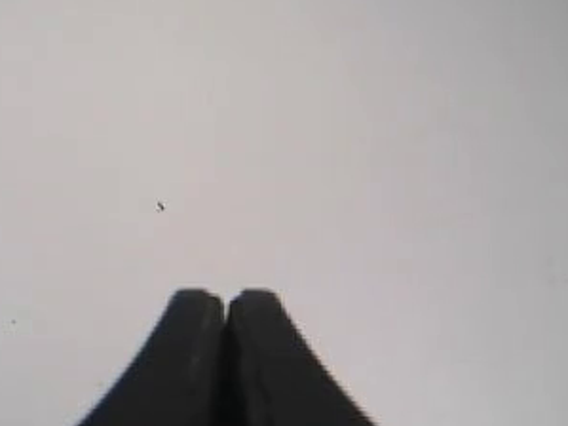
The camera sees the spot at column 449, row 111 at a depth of five hundred three millimetres.
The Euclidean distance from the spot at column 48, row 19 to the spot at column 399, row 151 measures two hundred twenty-two millimetres.
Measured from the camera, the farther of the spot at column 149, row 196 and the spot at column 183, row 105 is the spot at column 183, row 105.
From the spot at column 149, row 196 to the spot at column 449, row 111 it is one hundred seventy-seven millimetres.
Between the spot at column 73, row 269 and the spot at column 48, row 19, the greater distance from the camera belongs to the spot at column 48, row 19.
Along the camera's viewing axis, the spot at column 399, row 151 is four hundred seventy millimetres out.
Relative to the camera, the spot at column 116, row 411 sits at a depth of eighty-five millimetres.
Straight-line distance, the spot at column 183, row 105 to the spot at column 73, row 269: one hundred thirty-seven millimetres.
